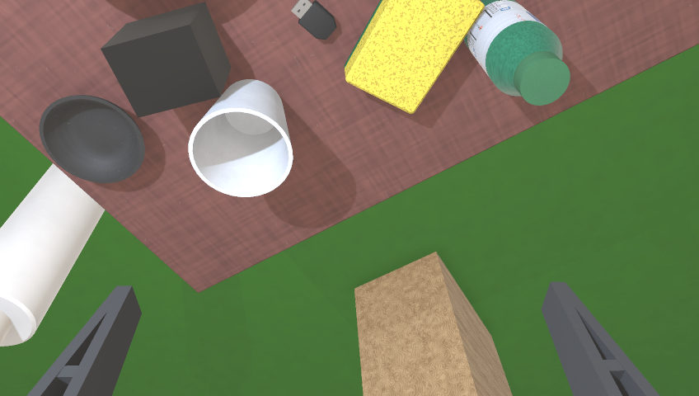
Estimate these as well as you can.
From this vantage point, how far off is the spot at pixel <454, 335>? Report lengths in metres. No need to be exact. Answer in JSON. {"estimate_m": 1.44}
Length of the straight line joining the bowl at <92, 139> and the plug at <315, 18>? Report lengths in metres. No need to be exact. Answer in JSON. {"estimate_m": 0.22}
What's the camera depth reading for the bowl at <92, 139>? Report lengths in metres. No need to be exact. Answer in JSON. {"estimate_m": 0.43}
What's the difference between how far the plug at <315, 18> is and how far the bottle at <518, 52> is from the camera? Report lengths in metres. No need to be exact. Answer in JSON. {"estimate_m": 0.06}
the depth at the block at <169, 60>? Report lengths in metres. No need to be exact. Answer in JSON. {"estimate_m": 0.34}
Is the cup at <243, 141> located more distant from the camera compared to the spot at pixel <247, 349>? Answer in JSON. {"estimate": false}
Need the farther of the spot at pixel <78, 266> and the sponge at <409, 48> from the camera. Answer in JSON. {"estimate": "spot at pixel <78, 266>"}
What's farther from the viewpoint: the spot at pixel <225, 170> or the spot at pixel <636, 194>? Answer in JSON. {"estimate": "spot at pixel <636, 194>"}
